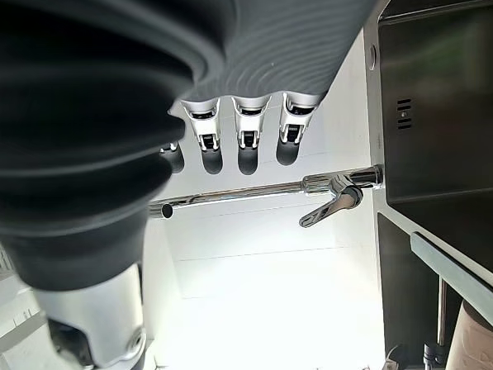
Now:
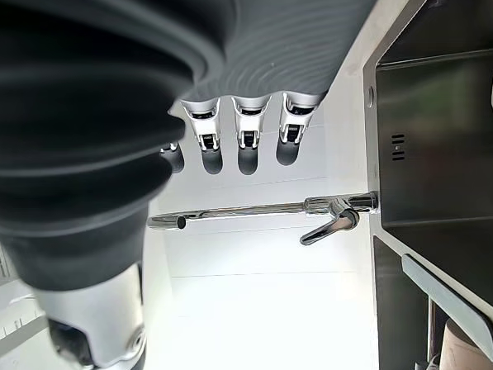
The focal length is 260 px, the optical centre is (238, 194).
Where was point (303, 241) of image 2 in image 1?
[303, 223]
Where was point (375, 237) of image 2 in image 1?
[379, 214]
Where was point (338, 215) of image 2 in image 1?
[340, 193]
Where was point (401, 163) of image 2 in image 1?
[408, 132]
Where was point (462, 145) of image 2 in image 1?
[475, 109]
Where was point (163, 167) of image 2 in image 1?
on the gripper
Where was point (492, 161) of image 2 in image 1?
out of view
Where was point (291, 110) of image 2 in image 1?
on the gripper
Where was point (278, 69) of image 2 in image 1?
on the gripper
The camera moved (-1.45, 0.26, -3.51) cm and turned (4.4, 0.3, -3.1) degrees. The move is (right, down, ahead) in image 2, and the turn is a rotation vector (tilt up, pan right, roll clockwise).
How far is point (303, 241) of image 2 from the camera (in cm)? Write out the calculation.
In image 1: (303, 223)
Lens distortion: small
Without the rotation = (303, 223) rotated by (-4.4, -0.3, 3.1) degrees = (300, 247)
Parallax in y = 247 − 241 = 6 px, too small to triangulate
Depth by eye ≈ 48.9 cm
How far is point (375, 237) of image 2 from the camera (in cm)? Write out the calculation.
In image 1: (379, 214)
Lens distortion: small
Without the rotation = (379, 214) rotated by (-4.4, -0.3, 3.1) degrees = (377, 242)
Parallax in y = 242 − 237 = 5 px, too small to triangulate
Depth by eye ≈ 55.0 cm
